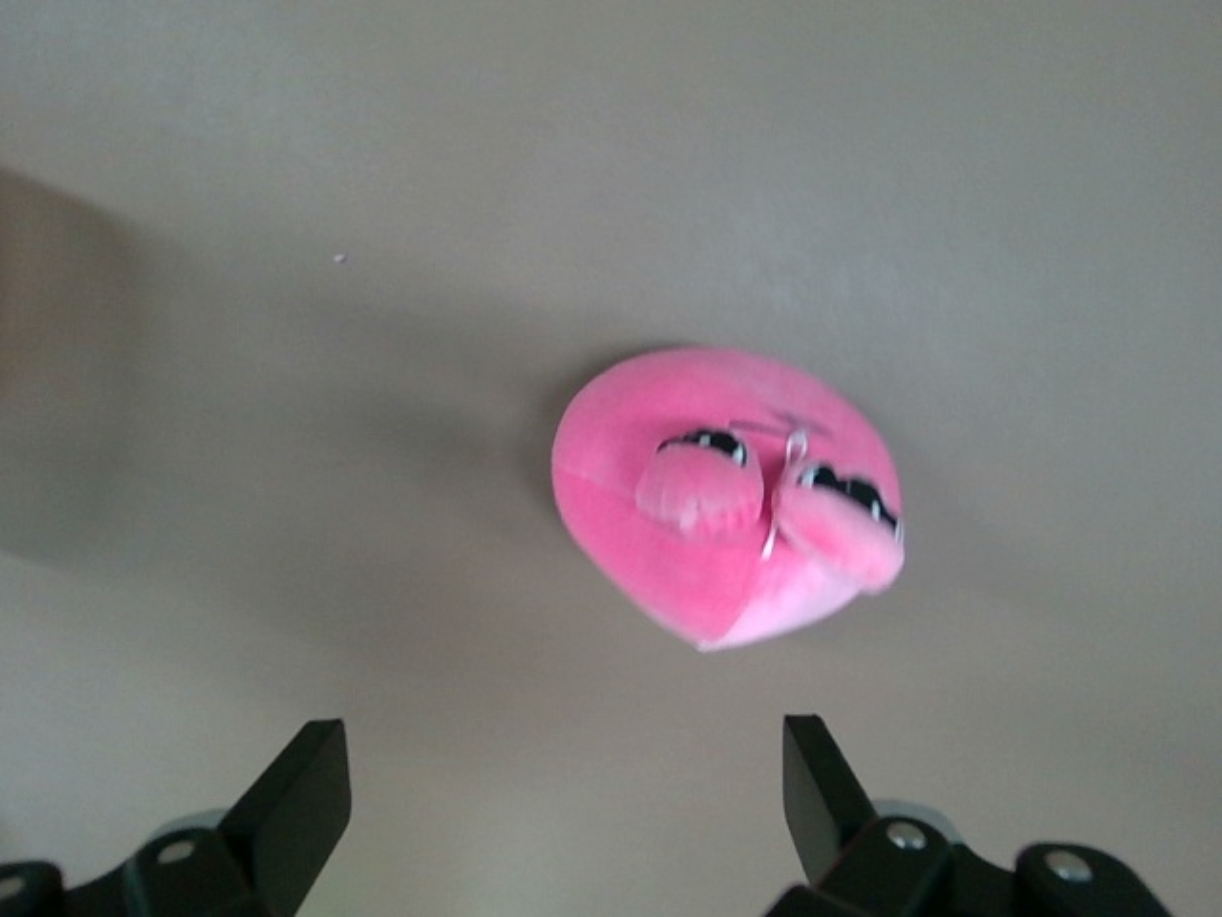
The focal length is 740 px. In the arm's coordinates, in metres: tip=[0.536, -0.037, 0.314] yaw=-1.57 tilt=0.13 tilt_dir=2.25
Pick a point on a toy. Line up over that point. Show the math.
Toy: at (722, 486)
Where the gripper would land: (628, 512)
Error right in the picture ≈ 0.041 m
Error up in the picture ≈ 0.026 m
Picture right, in the arm's axes = (cos(yaw), sin(yaw)) = (cos(-1.57), sin(-1.57)) = (0.001, -1.000)
Picture up, in the arm's axes = (-sin(yaw), cos(yaw)) = (1.000, 0.001)
Move = error right × picture right + error up × picture up = 0.041 × (0.001, -1.000) + 0.026 × (1.000, 0.001) = (0.026, -0.041) m
New position = tip + move = (0.536, -0.037) + (0.026, -0.041) = (0.562, -0.078) m
Length of the move = √(0.026² + (-0.041)²) = 0.049 m
Lined up to begin with (within 0.02 m)? 0.049 ≥ 0.02, so no
